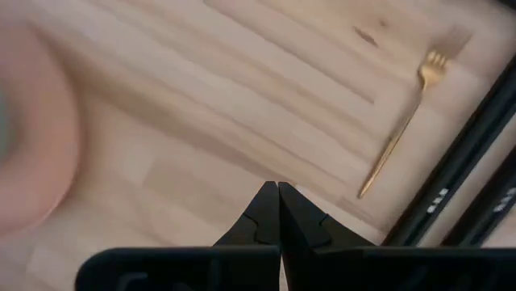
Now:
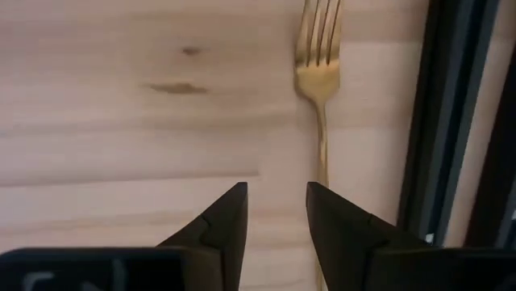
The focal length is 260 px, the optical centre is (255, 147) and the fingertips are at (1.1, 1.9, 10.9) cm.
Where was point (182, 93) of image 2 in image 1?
[366, 40]
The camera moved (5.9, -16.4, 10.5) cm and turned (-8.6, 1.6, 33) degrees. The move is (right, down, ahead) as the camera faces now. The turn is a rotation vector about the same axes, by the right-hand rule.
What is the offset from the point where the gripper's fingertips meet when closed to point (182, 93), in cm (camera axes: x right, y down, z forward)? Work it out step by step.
Same point in image 1: (366, 40)
Lens distortion: small
Without the rotation = (366, 40) rotated by (8.6, -1.6, -33) degrees = (274, -53)
Parallax in y = -53 - 93 = -146 px
Pixels from centre = -53 - 147 = -200 px
Depth = (focal length * move down - pixels from centre * move ahead) / parallax = (260 * (-16.4) - (-200) * 10.5) / (-146) = (-4264 - (-2100)) / (-146) = -2164 / (-146) = 14.8 cm
Right of the camera = (x - centre x) * depth / focal length = (182 - 255) * 14.8 / 260 = -4.2 cm
Down from the camera = (y - centre y) * depth / focal length = (93 - 147) * 14.8 / 260 = -3.1 cm
From the fingertips = (right, down, depth) - fingertips = (-4.2, -3.1, 14.8) - (1.1, 1.9, 10.9) = (-5.3, -5.0, 3.9) cm
Would the fingertips close on that exact spot? no
